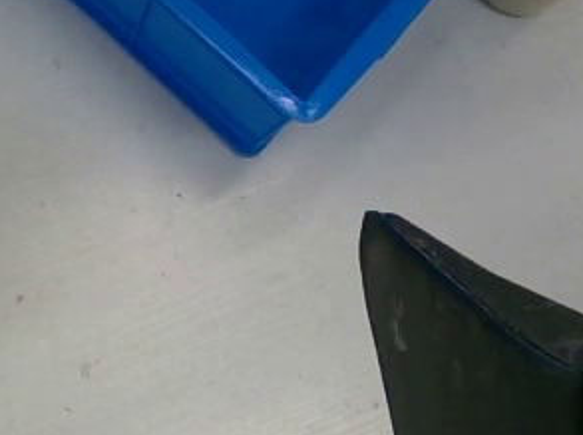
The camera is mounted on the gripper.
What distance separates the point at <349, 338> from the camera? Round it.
Around 16 inches.

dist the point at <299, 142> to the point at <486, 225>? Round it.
Around 4 inches.

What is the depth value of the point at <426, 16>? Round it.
Around 18 inches.

